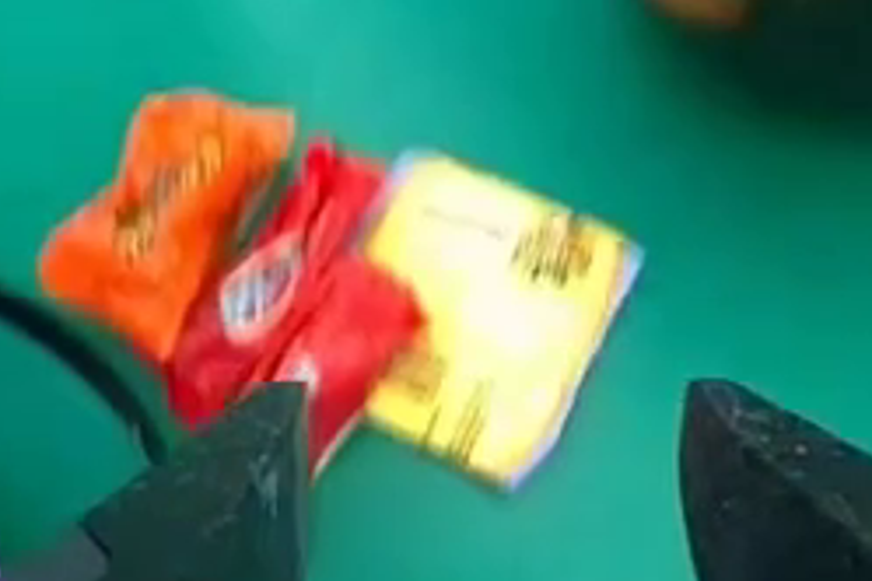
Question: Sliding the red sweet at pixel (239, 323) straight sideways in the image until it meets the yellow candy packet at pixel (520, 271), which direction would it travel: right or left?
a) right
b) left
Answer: a

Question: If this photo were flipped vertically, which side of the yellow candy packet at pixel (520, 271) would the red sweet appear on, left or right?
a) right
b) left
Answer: b

